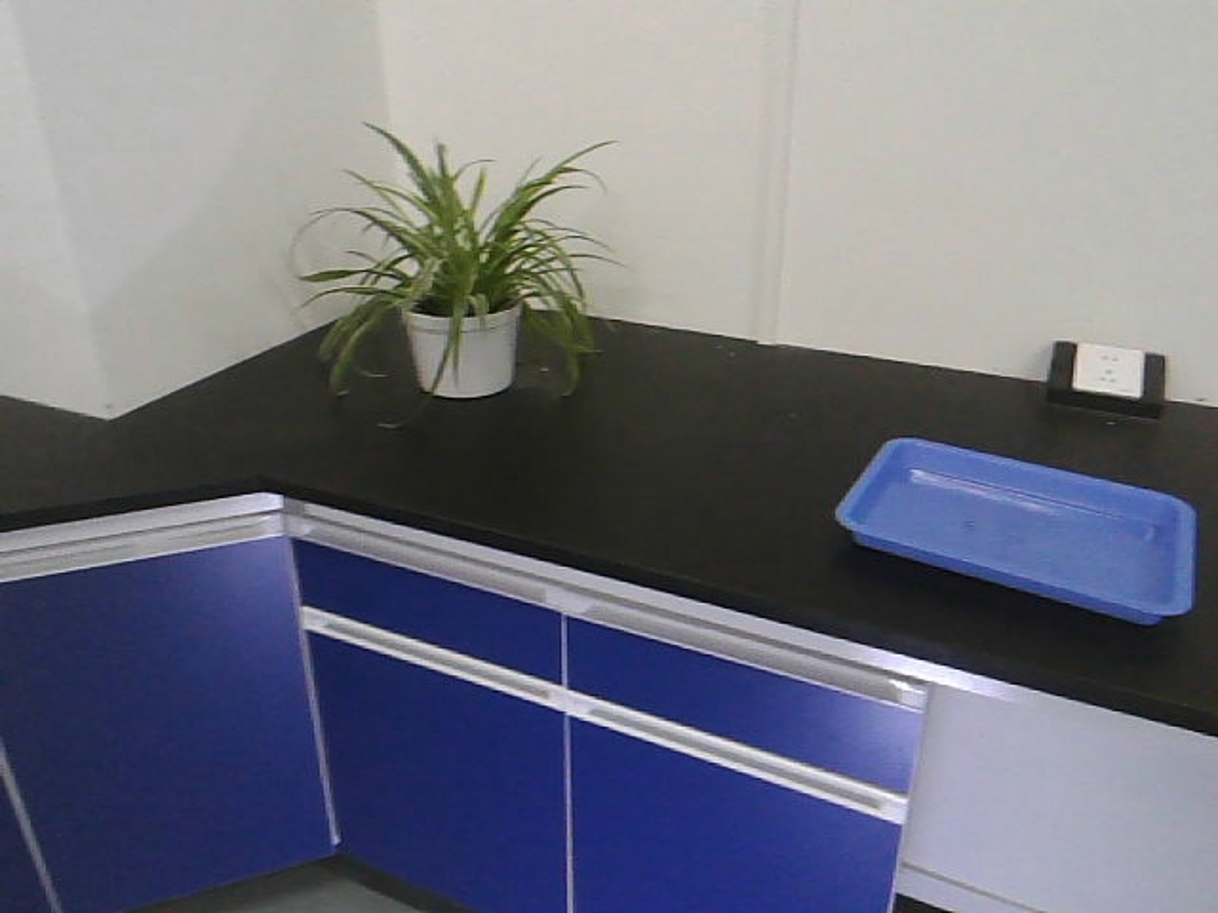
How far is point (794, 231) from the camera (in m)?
1.465
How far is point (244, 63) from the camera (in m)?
1.463
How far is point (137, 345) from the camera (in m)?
1.348
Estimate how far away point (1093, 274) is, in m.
1.329
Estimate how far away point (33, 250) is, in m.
1.160
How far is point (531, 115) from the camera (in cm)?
155.5
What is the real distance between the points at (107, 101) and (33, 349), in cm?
34.1
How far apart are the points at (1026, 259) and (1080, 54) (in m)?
0.279
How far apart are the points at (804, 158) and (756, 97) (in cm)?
11.5
